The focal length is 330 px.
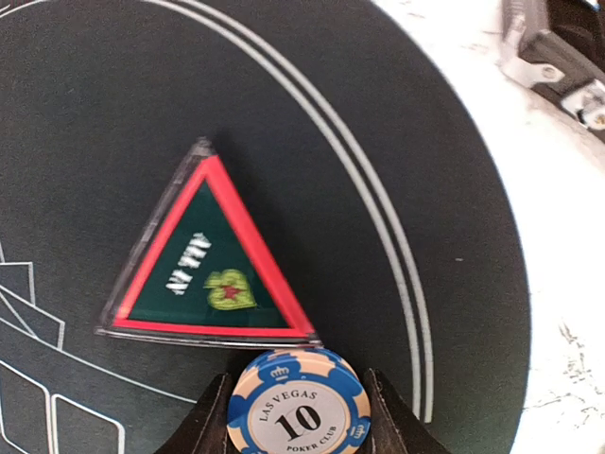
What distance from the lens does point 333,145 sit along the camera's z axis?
100 mm

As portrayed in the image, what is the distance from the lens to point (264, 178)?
0.099m

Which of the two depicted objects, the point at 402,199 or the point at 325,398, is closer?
the point at 325,398

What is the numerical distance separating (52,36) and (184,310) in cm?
13.4

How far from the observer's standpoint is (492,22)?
0.359ft

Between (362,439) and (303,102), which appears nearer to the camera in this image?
(362,439)

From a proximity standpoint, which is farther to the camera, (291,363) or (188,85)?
(188,85)

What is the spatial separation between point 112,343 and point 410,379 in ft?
0.331

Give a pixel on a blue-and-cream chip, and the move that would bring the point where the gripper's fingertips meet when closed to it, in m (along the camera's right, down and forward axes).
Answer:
[301,402], offset (0.001, -0.005, -0.016)

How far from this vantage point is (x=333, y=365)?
7.8 centimetres

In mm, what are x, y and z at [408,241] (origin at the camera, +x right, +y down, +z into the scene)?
(36, 5, 99)

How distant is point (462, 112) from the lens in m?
0.103

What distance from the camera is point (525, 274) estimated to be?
99 millimetres

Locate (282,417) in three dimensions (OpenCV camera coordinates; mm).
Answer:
(-3, 52, 77)

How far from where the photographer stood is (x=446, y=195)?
0.328 ft

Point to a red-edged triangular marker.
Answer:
(210, 270)

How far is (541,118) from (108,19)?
0.615 ft

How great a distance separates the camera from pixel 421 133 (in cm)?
10.1

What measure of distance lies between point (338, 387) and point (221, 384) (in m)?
0.033
